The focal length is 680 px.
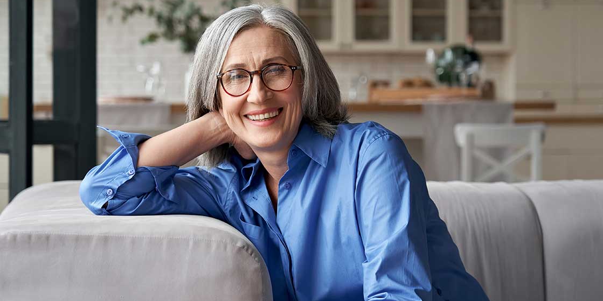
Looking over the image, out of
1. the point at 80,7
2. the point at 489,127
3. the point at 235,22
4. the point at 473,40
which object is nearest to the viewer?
the point at 235,22

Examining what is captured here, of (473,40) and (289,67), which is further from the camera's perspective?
(473,40)

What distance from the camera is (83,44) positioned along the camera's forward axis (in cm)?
226

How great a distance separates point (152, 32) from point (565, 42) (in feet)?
11.9

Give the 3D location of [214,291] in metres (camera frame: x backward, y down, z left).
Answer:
(-0.97, 0.20, 0.12)

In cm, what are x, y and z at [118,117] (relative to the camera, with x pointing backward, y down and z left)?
(-404, -20, 108)

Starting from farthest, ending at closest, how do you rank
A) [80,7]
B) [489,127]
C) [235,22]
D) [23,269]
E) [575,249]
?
[489,127]
[80,7]
[575,249]
[235,22]
[23,269]

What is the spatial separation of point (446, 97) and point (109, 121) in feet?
6.75

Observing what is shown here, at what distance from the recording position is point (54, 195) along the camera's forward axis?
5.07 feet

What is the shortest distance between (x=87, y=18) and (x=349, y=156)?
1395 millimetres

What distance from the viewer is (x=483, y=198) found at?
1.62 metres

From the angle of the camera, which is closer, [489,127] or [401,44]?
[489,127]

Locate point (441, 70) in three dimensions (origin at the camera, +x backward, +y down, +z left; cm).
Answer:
(-450, -53, -93)

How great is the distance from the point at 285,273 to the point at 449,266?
31 cm

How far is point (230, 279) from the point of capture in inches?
38.1

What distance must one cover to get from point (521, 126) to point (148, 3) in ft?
12.0

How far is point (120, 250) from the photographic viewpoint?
3.19 ft

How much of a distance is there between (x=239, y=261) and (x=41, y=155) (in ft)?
5.51

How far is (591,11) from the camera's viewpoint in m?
5.96

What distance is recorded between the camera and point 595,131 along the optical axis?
18.8 feet

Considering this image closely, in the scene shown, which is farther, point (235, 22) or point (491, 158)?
point (491, 158)

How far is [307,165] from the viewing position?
1.27 m

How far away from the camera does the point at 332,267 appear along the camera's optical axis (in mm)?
1202
